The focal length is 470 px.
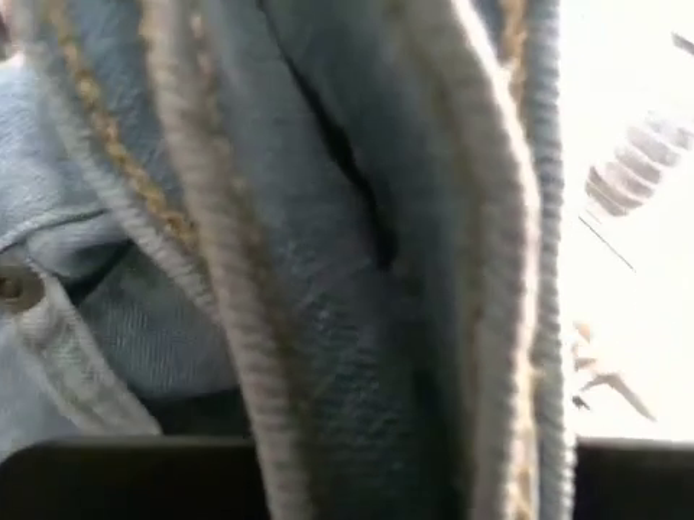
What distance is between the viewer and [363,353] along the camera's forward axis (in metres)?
0.06

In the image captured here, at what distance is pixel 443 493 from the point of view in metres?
0.06

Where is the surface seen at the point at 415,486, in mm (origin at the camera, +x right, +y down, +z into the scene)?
(9, 29, 59)

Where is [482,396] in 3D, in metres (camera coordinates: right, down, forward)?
(0.017, 0.017, 0.057)

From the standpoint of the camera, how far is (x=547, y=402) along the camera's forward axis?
0.06 metres

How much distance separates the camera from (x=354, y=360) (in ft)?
0.20

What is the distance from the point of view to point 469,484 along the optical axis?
0.06m

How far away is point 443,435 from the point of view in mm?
60

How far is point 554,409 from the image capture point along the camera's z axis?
5.5 cm

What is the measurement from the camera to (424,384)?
0.199 feet

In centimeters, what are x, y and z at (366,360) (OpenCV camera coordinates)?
(0.2, 1.3, 6.0)

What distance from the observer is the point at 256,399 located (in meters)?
0.06
